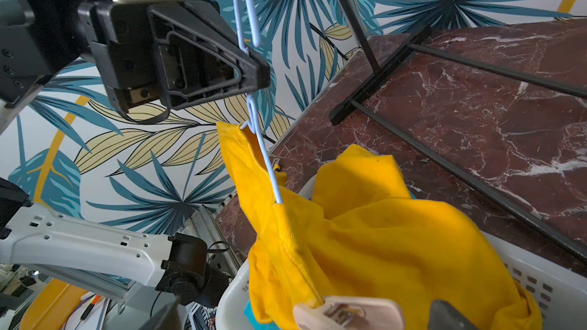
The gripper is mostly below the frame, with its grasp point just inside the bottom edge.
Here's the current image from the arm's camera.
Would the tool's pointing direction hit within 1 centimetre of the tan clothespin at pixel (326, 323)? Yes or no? no
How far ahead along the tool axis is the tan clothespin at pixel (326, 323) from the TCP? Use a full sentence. To be level with the tan clothespin at pixel (326, 323), the gripper must still advance 16 millimetres.
